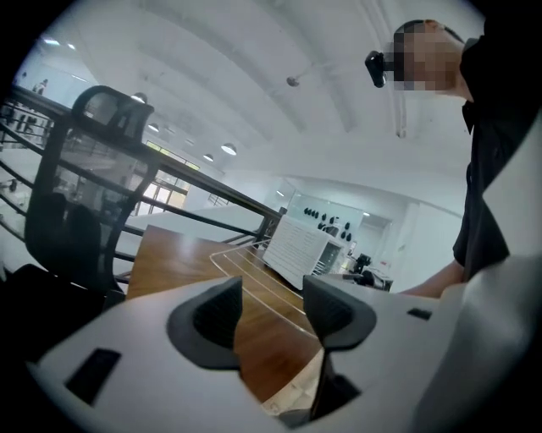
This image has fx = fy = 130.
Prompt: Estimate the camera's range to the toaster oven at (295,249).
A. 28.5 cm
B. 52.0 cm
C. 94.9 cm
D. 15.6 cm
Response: B

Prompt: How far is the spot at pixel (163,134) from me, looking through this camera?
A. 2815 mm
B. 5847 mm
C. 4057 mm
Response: C

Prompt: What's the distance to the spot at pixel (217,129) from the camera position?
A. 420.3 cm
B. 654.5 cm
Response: A

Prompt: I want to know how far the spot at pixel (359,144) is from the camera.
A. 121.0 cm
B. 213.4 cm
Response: B

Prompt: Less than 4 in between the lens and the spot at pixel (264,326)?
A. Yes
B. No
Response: B

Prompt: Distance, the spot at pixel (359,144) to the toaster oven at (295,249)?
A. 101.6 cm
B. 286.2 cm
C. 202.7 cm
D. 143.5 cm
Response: B

